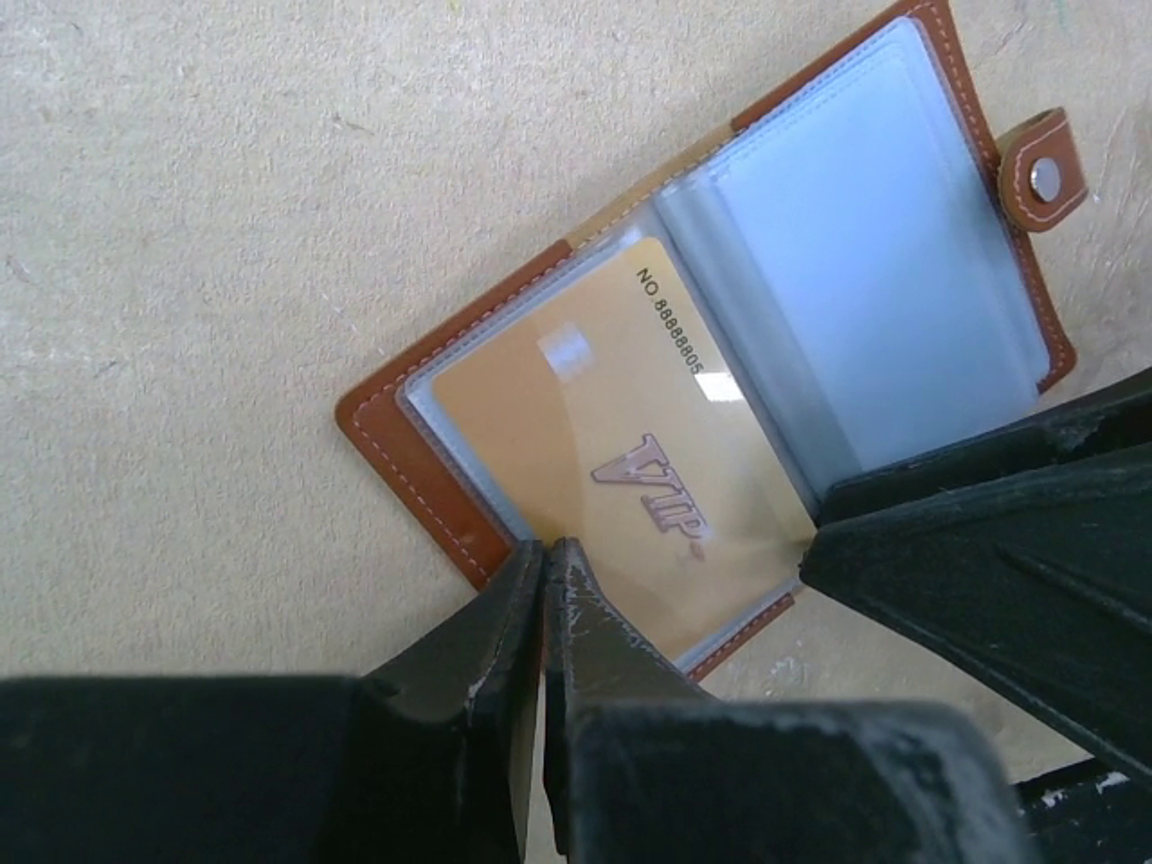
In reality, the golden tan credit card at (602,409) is 5.3 cm wide.
